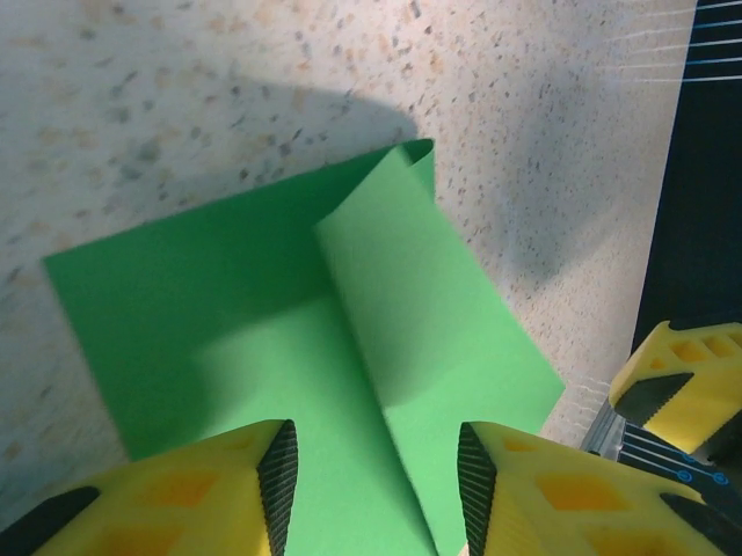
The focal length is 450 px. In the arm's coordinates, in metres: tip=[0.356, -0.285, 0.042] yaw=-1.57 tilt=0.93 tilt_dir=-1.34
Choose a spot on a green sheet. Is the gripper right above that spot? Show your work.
Green sheet: at (248, 307)
Where the gripper would land: (285, 397)
Offset right in the image ≈ -0.008 m
Offset up in the image ≈ 0.026 m
Image right, in the arm's axes = (cos(yaw), sin(yaw)) = (cos(-1.57), sin(-1.57)) = (0.001, -1.000)
Image up, in the arm's axes = (-sin(yaw), cos(yaw)) = (1.000, 0.001)
Move = offset right · image right + offset up · image up = -0.008 · (0.001, -1.000) + 0.026 · (1.000, 0.001) = (0.026, 0.008) m
New position = tip + move = (0.356, -0.285) + (0.026, 0.008) = (0.382, -0.277) m
Length of the move = √(0.026² + 0.008²) = 0.027 m
Lined up (within 0.02 m)? 0.027 ≥ 0.02, so no
